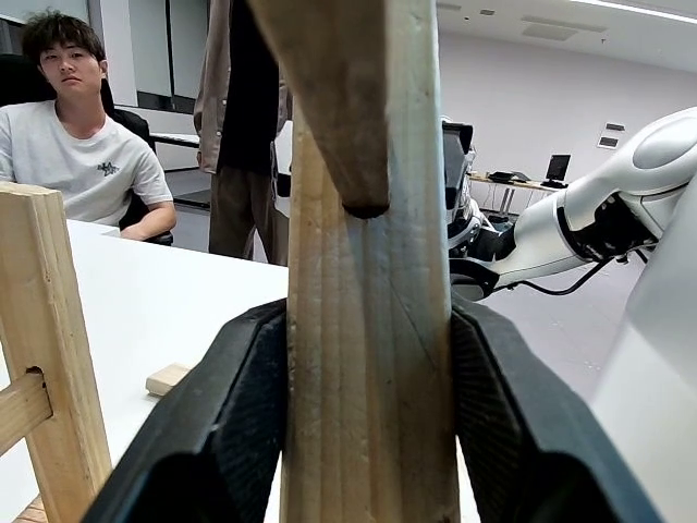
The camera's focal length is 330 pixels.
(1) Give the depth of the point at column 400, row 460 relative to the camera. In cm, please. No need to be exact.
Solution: 8
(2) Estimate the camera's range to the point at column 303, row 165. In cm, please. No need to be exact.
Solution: 9
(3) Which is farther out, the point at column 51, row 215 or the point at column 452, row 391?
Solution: point at column 51, row 215
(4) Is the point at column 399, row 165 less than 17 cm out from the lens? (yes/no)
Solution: yes
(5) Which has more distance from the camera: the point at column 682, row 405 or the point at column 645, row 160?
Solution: point at column 645, row 160
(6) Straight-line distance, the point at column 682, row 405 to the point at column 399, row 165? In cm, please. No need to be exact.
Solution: 20
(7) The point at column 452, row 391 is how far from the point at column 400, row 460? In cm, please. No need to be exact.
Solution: 2
